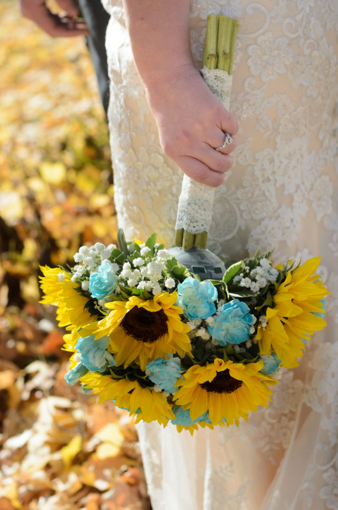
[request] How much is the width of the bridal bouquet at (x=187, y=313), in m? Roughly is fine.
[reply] around 0.24 m
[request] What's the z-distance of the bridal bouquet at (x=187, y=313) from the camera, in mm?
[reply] around 597 mm
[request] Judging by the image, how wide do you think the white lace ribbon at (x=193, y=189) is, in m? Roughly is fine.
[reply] around 0.03 m
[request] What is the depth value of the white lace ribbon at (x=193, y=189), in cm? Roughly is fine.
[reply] around 65 cm
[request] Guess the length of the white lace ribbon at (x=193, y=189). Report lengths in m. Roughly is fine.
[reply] around 0.16 m
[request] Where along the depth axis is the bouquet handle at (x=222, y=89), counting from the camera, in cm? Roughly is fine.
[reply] around 64 cm
